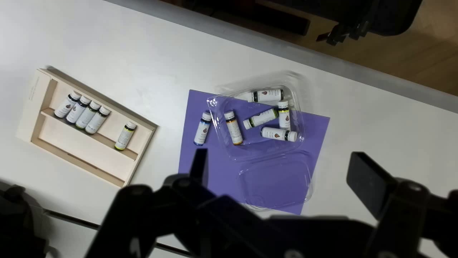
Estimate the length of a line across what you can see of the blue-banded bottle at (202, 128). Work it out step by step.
Physical span ~ 8.1 cm
Edge pixels: (198, 144), (208, 112)
Apparent span = sqrt((208 - 198)**2 + (144 - 112)**2) = 34 px
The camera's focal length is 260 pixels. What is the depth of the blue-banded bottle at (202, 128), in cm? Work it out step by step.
Depth = focal length * physical span / apparent span = 260 * 8.1 / 34 = 61.9 cm
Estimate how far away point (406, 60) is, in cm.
153.4
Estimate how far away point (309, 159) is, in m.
0.629
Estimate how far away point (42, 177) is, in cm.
68.4
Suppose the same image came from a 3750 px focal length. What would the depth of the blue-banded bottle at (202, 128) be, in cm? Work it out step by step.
Depth = focal length * physical span / apparent span = 3750 * 8.1 / 34 = 893.4 cm
